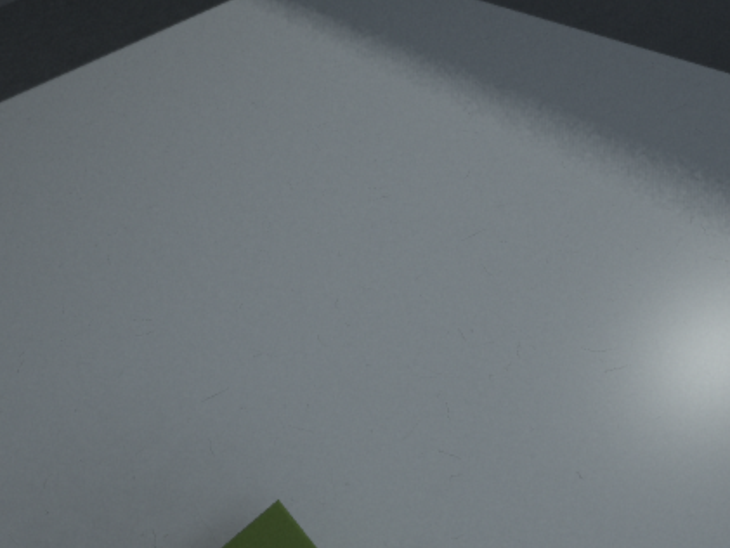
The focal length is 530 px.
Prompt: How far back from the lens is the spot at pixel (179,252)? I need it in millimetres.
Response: 301 millimetres.

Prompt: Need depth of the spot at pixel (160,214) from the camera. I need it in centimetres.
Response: 32.9 centimetres.

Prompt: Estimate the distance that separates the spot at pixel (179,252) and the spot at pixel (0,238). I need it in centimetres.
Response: 14.1 centimetres.

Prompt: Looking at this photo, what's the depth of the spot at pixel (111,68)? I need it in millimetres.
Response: 500 millimetres.

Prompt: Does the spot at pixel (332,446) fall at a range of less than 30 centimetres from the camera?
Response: Yes.

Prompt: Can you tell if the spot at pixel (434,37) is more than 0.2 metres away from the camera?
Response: Yes.

